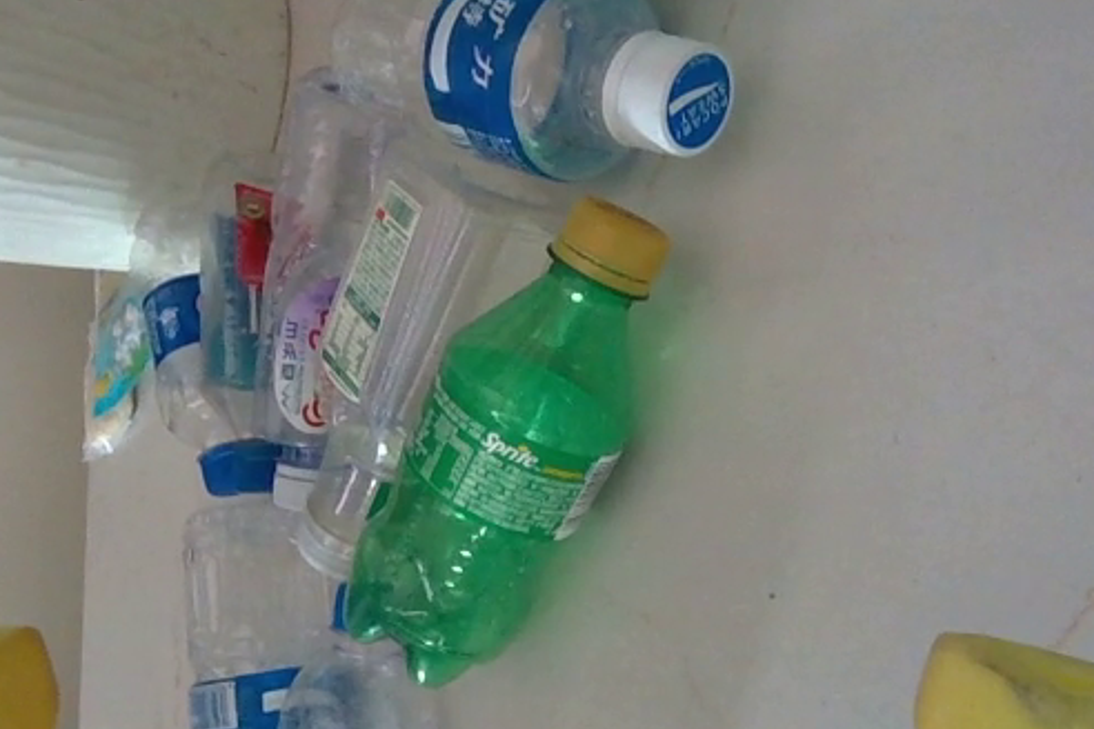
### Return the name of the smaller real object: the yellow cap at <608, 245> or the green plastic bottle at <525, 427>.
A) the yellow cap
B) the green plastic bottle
A

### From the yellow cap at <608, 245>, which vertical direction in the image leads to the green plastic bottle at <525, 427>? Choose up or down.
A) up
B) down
B

